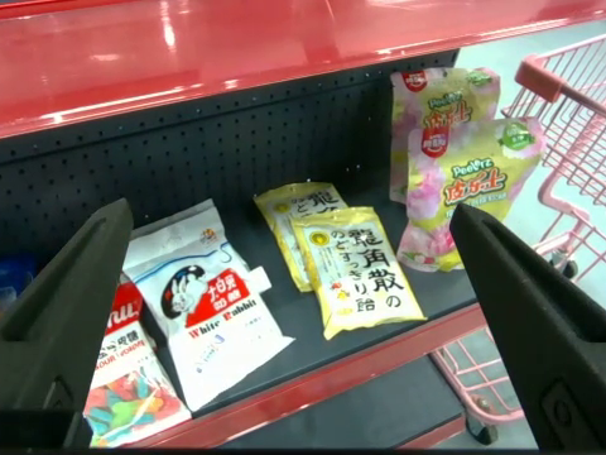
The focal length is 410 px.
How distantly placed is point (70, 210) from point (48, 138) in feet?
0.33

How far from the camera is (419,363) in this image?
2.973 feet

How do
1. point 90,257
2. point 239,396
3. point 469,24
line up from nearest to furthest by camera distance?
point 90,257 < point 469,24 < point 239,396

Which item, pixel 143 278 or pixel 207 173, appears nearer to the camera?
pixel 143 278

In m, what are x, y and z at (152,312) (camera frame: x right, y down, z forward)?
(-0.178, 0.101, 0.471)

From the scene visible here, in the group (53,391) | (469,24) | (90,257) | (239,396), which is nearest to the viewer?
(53,391)

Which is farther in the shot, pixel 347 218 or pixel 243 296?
pixel 347 218

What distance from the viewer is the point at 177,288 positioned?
48.0cm

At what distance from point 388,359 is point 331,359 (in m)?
0.08

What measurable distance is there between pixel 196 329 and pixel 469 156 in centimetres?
37.7

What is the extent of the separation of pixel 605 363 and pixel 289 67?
14.2cm

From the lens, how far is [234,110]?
535 mm

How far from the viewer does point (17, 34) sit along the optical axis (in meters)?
0.13

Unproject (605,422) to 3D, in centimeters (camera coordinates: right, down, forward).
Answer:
(5.0, 3.3, 7.4)

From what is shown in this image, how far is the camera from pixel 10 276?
0.48m

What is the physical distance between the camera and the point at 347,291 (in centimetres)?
52.5

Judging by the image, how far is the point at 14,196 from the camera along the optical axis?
459mm

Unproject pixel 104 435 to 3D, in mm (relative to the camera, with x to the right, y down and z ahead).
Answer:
(-201, 210, 396)

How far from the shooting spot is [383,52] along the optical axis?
18.5cm

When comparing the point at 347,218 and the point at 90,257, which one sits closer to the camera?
the point at 90,257

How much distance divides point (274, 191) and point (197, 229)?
0.521ft

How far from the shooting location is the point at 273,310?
0.53 m
